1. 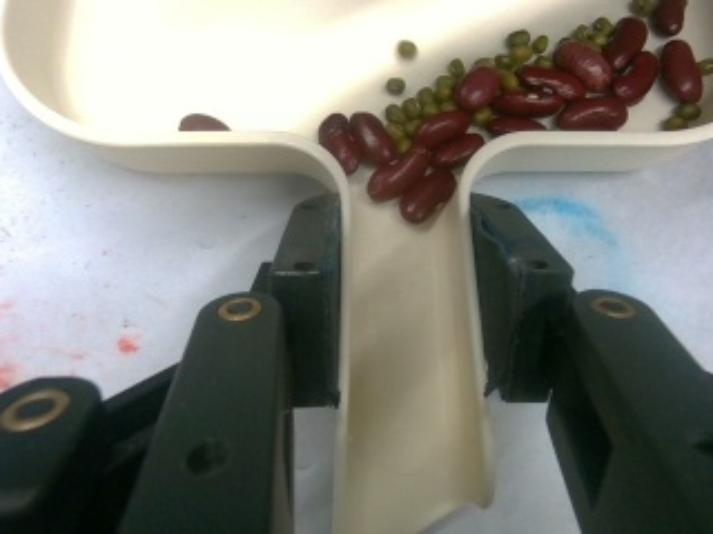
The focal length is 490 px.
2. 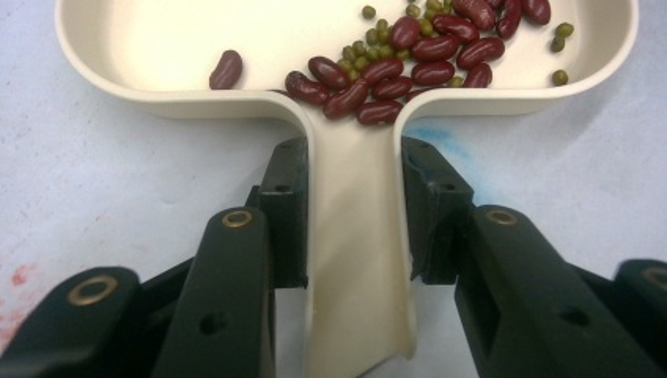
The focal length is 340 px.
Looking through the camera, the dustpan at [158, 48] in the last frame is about 11 cm away.
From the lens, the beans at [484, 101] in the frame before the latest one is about 10 cm away.
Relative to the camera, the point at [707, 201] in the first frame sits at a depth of 12 cm.
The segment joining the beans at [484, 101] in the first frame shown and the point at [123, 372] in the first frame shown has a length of 10 cm.
